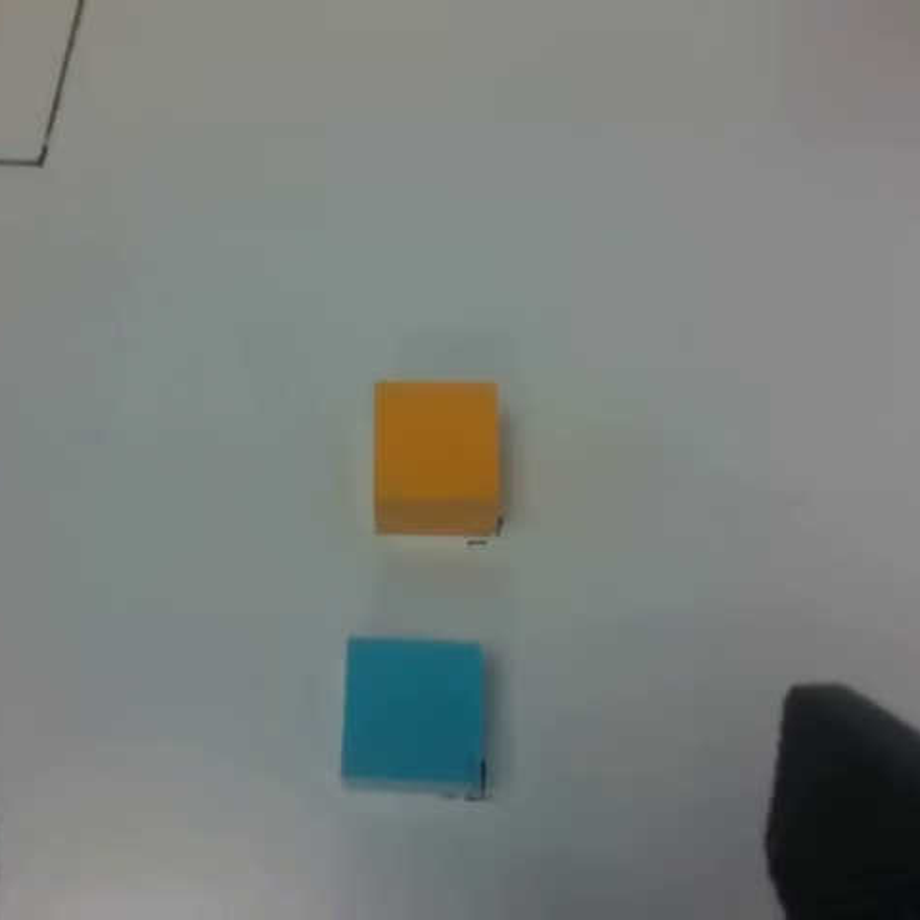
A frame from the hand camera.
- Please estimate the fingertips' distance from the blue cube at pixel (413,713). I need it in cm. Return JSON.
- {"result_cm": 22.2}
